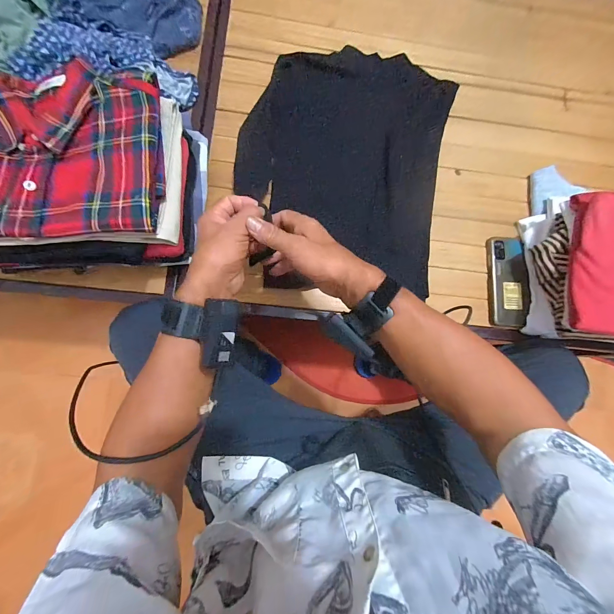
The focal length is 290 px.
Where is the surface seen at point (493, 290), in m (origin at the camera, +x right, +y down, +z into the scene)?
(0.340, -0.031, 0.524)

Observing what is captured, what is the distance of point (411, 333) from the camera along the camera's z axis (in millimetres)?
303

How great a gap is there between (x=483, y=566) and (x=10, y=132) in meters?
0.68

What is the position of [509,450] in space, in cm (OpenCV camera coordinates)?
(18.0, 12.7, 25.5)

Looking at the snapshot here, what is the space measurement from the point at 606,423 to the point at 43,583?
67.03 inches

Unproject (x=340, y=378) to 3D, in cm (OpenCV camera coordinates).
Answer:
(10.2, 21.9, 88.7)

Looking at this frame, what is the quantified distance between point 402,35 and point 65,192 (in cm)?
66.7

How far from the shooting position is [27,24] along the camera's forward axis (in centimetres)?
50.9

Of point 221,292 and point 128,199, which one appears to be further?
point 128,199

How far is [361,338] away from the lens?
341mm

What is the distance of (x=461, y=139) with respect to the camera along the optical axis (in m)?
0.57

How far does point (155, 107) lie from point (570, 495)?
57.5 cm

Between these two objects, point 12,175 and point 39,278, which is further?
point 39,278

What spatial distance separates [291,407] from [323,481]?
15.0cm

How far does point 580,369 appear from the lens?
1.538 feet

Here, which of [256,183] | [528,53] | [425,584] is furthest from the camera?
[528,53]

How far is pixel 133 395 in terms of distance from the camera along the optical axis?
0.29 meters

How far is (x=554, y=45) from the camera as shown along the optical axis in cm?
62.2

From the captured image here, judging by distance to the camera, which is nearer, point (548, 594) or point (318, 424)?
point (548, 594)

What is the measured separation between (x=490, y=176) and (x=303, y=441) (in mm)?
602

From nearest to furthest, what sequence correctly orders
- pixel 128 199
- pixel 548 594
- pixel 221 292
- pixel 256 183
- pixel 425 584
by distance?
pixel 548 594 → pixel 425 584 → pixel 221 292 → pixel 128 199 → pixel 256 183

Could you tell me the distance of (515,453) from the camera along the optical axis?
0.816 ft

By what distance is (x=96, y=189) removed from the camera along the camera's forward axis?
1.180ft
